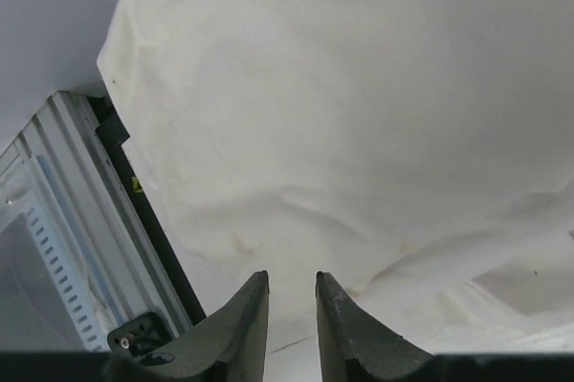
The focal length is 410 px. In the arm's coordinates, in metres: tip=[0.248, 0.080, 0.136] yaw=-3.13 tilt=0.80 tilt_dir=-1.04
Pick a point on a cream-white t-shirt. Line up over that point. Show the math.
Cream-white t-shirt: at (377, 133)
Where the gripper would land: (353, 242)
Gap right in the image ~ 0.013 m
Gap up in the image ~ 0.054 m
Image right, in the arm's axes = (cos(yaw), sin(yaw)) = (cos(-3.13), sin(-3.13)) = (-1.000, -0.012)
Image up, in the arm's axes = (-sin(yaw), cos(yaw)) = (0.012, -1.000)
Move = gap right * image right + gap up * image up = 0.013 * (-1.000, -0.012) + 0.054 * (0.012, -1.000) = (-0.012, -0.054) m
Target = tip + move = (0.248, 0.080) + (-0.012, -0.054) = (0.236, 0.026) m
Distance to move = sqrt((-0.012)**2 + (-0.054)**2) = 0.055 m
Already lined up (within 0.02 m)? 0.055 >= 0.02, so no
